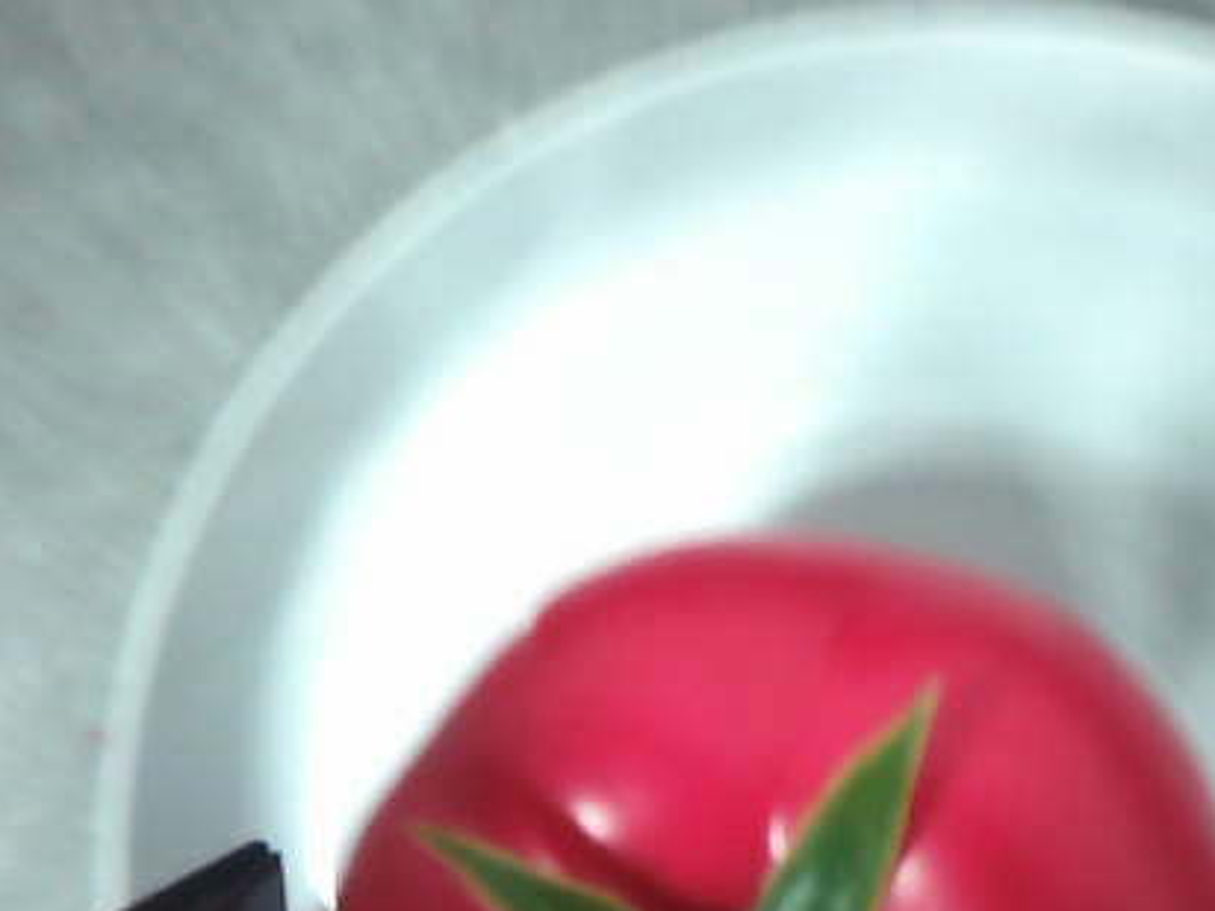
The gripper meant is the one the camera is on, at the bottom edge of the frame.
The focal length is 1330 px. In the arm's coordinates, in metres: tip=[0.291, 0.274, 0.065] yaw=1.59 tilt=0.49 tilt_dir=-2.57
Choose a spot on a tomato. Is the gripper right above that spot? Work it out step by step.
Tomato: at (771, 853)
Where the gripper would land: (783, 881)
Error right in the image ≈ 0.006 m
Error up in the image ≈ 0.007 m
Image right, in the arm's axes = (cos(yaw), sin(yaw)) = (cos(1.59), sin(1.59)) = (-0.019, 1.000)
Image up, in the arm's axes = (-sin(yaw), cos(yaw)) = (-1.000, -0.019)
Move = error right · image right + error up · image up = 0.006 · (-0.019, 1.000) + 0.007 · (-1.000, -0.019) = (-0.007, 0.006) m
New position = tip + move = (0.291, 0.274) + (-0.007, 0.006) = (0.284, 0.280) m
Length of the move = √((-0.007)² + 0.006²) = 0.009 m
Lined up (within 0.02 m)? 0.009 < 0.02, so yes
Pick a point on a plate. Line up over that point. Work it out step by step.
Plate: at (694, 331)
Where the gripper would land: (783, 881)
Error right in the image ≈ -0.018 m
Error up in the image ≈ 0.058 m
Image right, in the arm's axes = (cos(yaw), sin(yaw)) = (cos(1.59), sin(1.59)) = (-0.019, 1.000)
Image up, in the arm's axes = (-sin(yaw), cos(yaw)) = (-1.000, -0.019)
Move = error right · image right + error up · image up = -0.018 · (-0.019, 1.000) + 0.058 · (-1.000, -0.019) = (-0.058, -0.019) m
New position = tip + move = (0.291, 0.274) + (-0.058, -0.019) = (0.233, 0.255) m
Length of the move = √((-0.058)² + (-0.019)²) = 0.061 m
Lined up already (within 0.02 m)? 0.061 ≥ 0.02, so no
